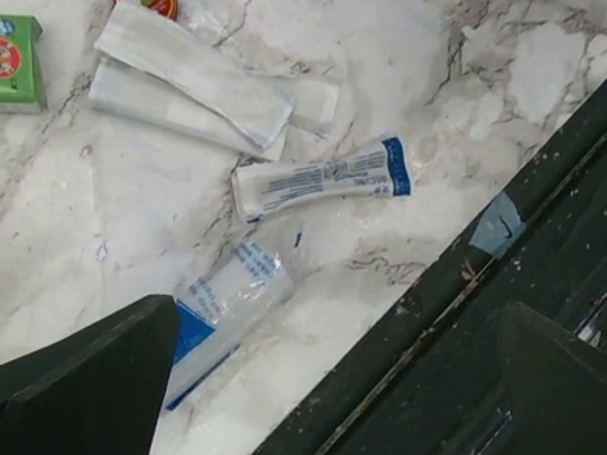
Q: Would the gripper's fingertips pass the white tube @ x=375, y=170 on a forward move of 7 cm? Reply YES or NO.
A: NO
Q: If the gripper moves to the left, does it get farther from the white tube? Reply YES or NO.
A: YES
